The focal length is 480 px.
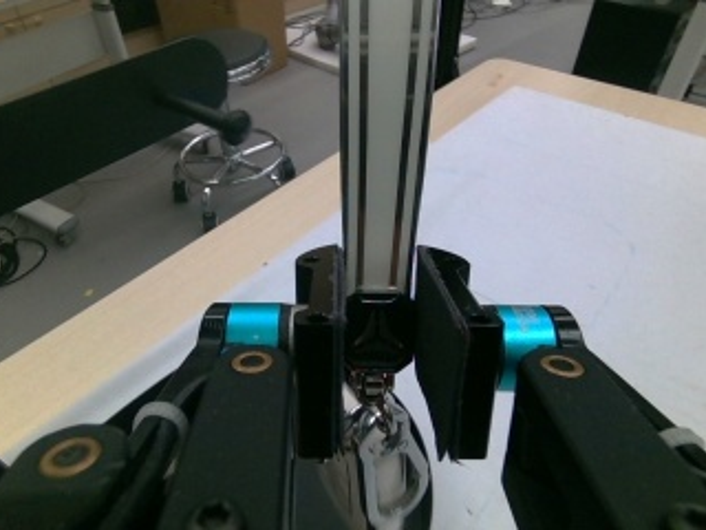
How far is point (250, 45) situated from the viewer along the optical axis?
119.4 cm

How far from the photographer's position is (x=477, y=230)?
1.241 ft

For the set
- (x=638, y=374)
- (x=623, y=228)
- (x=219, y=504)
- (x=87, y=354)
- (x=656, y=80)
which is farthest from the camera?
(x=656, y=80)

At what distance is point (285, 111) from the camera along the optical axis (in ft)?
6.591

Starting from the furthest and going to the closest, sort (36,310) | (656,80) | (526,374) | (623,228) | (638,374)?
1. (656,80)
2. (36,310)
3. (623,228)
4. (638,374)
5. (526,374)

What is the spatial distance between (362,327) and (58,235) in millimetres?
1576

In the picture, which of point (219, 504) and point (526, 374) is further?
point (526, 374)

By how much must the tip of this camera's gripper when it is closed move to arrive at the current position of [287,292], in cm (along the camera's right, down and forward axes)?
(-4.9, 1.2, 21.5)

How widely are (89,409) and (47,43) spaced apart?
161.7 cm

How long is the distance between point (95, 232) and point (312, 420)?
159.0cm

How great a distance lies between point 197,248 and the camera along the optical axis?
0.392m

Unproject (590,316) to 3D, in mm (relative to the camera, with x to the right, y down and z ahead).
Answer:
(153, 34, 315)

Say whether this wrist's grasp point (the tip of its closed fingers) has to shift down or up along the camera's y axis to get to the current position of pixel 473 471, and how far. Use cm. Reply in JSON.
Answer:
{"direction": "down", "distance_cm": 9.6}

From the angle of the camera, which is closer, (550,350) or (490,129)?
(550,350)

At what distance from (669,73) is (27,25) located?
2.198m

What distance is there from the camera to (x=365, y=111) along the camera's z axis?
0.277 ft

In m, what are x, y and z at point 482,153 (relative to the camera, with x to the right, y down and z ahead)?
(0.122, -0.106, 0.461)

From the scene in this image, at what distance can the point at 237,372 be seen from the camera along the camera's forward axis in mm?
65

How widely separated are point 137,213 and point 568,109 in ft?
4.468

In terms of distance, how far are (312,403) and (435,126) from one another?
0.505m

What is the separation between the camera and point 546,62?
234.0 cm

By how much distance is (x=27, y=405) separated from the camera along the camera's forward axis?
0.934ft

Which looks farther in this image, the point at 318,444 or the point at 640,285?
the point at 640,285

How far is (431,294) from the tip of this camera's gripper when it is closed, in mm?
29

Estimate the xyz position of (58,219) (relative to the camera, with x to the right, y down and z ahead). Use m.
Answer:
(-0.895, -0.138, 1.408)

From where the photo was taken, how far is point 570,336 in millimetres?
75

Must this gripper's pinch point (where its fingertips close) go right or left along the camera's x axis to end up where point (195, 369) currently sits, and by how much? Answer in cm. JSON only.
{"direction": "left", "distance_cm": 2.8}
